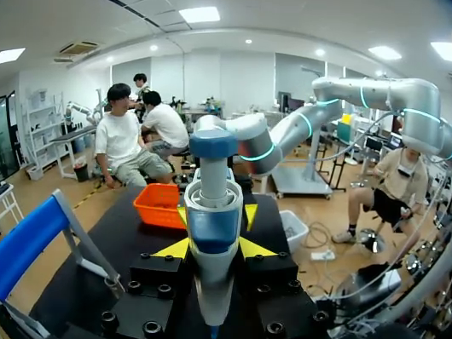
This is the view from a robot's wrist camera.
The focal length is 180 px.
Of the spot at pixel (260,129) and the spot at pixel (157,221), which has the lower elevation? the spot at pixel (157,221)
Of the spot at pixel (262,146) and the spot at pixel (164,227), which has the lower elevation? the spot at pixel (164,227)
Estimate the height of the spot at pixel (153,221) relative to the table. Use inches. 0.8 inches
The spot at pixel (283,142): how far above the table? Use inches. 11.4 inches
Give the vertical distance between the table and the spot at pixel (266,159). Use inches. 10.0 inches
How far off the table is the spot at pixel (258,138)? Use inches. 12.4 inches
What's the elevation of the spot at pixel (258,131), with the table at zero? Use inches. 13.0 inches
